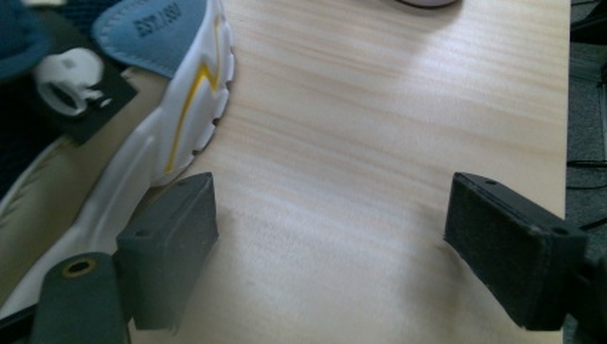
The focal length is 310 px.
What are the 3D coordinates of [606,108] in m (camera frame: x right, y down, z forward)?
(0.879, -0.183, 0.898)

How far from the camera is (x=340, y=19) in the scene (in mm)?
152

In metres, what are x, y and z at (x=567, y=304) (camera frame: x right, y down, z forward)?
(0.053, 0.027, 0.062)

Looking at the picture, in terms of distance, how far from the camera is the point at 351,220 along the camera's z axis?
10.8 cm

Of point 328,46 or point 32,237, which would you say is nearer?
point 32,237

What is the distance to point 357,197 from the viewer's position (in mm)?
112

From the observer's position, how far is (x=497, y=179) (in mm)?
115

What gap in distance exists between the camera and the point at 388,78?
0.14 m

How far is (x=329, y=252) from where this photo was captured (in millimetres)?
103

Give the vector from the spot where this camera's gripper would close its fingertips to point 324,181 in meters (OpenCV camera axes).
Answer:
(-0.001, -0.003, 0.002)

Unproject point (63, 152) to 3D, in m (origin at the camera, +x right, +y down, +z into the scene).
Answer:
(-0.058, -0.005, 0.074)

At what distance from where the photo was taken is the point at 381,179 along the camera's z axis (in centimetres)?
11.5

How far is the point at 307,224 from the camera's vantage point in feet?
0.35

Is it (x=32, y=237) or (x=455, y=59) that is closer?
(x=32, y=237)

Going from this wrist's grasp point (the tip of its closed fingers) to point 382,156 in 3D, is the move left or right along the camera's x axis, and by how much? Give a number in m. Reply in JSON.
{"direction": "right", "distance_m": 0.022}

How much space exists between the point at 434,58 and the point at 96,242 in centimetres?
14.6

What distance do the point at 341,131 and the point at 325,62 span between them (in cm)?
3.7

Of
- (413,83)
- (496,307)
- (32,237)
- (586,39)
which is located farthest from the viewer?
(586,39)

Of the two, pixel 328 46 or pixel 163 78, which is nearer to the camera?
pixel 163 78

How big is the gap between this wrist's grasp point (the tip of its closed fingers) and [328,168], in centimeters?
0.9

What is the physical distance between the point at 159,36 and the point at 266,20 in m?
0.07

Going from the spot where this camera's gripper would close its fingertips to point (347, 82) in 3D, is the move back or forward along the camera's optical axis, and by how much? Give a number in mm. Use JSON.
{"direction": "forward", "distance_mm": 22}

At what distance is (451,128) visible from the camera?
124 mm

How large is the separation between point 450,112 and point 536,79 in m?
0.05

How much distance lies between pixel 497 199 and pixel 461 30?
0.364 feet

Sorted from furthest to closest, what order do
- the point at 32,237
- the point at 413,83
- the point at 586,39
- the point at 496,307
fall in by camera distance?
the point at 586,39 → the point at 413,83 → the point at 496,307 → the point at 32,237
